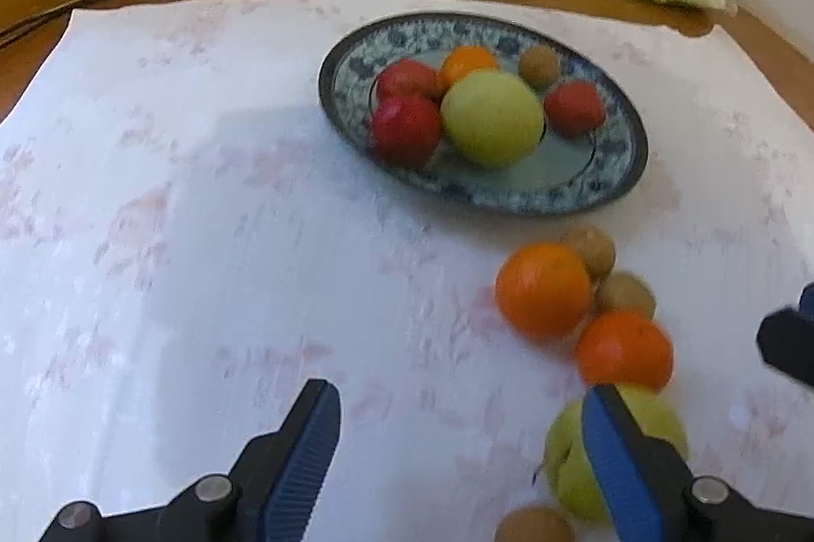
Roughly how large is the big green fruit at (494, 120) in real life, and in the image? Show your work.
Real size ≈ 4.4 cm
Opposite edges: (465, 76), (520, 159)
Size in the image = √((520 − 465)² + (159 − 76)²) = 100 px
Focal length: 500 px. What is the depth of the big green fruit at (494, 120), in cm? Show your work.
Depth = focal length × real size ÷ size in the image = 500 × 4.4 ÷ 100 = 22.0 cm
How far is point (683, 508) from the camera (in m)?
0.071
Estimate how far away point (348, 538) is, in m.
0.134
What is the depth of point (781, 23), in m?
0.556
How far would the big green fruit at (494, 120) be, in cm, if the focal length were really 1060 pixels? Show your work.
Depth = focal length × real size ÷ size in the image = 1060 × 4.4 ÷ 100 = 46.6 cm
